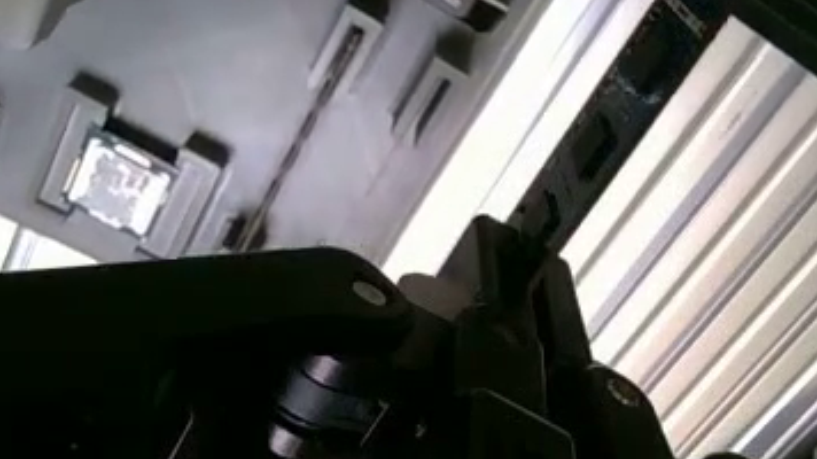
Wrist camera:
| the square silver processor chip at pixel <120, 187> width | 4 cm |
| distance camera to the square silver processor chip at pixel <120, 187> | 36 cm |
